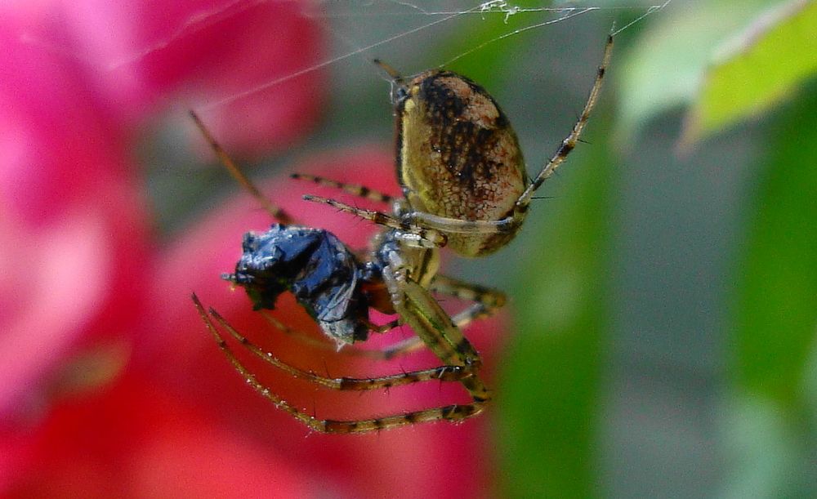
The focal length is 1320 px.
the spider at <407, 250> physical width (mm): 11
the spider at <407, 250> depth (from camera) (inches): 1.6
